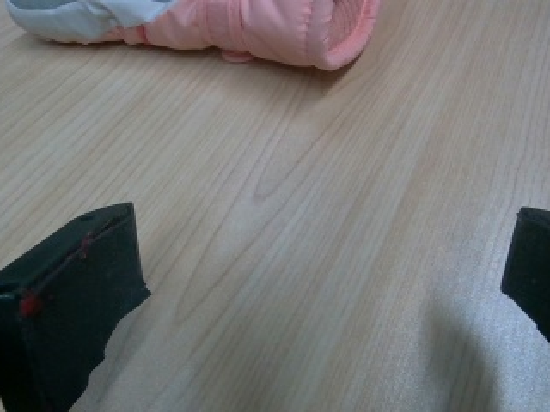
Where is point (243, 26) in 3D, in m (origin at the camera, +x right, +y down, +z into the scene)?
(-0.013, -0.076, 0.157)

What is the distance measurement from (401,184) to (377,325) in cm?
5.2

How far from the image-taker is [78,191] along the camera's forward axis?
151 mm

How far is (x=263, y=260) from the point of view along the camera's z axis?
12.5cm

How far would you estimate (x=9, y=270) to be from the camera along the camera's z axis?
0.063 metres

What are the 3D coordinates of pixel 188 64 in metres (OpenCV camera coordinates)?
(-0.043, -0.071, 0.188)

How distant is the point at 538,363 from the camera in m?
0.098

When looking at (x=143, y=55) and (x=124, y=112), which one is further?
(x=143, y=55)

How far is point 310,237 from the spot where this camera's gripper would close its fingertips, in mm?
14

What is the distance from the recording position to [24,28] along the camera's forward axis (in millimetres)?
206

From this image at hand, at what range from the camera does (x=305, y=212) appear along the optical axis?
0.133 m

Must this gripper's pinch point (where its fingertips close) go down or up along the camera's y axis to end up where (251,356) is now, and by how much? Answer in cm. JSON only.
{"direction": "down", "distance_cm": 3.6}

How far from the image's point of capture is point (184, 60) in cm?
19.0

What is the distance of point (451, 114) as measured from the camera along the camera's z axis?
5.87 inches

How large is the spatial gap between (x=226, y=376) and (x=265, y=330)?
0.66 inches

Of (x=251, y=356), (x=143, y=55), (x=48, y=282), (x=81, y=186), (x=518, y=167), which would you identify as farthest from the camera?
(x=143, y=55)

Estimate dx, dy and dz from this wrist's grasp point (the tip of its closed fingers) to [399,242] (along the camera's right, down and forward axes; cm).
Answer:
(2.8, 0.5, 0.9)

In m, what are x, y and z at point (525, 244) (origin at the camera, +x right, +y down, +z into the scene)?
(0.055, 0.009, 0.080)

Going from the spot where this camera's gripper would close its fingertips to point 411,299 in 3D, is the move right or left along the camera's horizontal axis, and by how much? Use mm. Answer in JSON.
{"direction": "right", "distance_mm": 28}

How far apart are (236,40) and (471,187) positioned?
116 millimetres

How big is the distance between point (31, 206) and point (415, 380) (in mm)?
151

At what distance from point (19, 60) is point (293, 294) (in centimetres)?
20.3

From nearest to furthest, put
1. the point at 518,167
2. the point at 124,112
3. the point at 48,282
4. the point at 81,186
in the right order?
the point at 48,282 → the point at 518,167 → the point at 81,186 → the point at 124,112

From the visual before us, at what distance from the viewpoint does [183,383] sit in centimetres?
10.7

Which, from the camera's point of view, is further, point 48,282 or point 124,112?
point 124,112

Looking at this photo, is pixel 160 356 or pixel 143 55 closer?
pixel 160 356

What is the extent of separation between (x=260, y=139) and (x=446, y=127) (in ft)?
0.244
